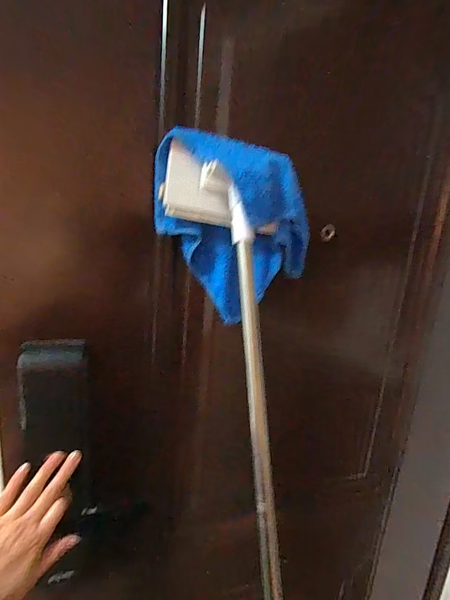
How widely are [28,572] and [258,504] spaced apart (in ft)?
0.852

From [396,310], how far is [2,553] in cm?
73.2

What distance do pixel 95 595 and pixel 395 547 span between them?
1088 millimetres

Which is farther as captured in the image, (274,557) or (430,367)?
(430,367)

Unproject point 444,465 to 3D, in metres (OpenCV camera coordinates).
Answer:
(0.558, 0.420, 0.771)

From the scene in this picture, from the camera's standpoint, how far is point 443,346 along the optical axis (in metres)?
0.780

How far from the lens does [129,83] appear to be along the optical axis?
1.474 ft

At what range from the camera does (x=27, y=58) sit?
0.347 m

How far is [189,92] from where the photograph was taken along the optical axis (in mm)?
379

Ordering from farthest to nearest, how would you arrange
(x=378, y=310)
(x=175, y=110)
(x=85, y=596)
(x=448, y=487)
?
(x=85, y=596) → (x=448, y=487) → (x=378, y=310) → (x=175, y=110)

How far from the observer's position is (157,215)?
0.386m

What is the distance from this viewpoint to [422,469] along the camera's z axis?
2.767 ft

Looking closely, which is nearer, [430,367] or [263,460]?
[263,460]

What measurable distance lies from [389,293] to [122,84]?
2.070 feet

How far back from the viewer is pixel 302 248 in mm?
422

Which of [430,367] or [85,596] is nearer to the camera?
[430,367]

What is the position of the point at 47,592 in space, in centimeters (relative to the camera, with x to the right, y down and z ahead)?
(-64.2, 105.6, 109.3)

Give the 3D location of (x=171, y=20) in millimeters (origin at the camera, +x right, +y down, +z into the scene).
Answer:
(-62, -325, 353)

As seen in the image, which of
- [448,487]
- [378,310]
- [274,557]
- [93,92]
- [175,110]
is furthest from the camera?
[448,487]

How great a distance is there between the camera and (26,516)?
34.7cm

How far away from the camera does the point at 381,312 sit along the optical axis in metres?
0.685

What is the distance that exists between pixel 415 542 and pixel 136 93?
136.1 centimetres

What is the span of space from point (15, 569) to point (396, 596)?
124.3cm
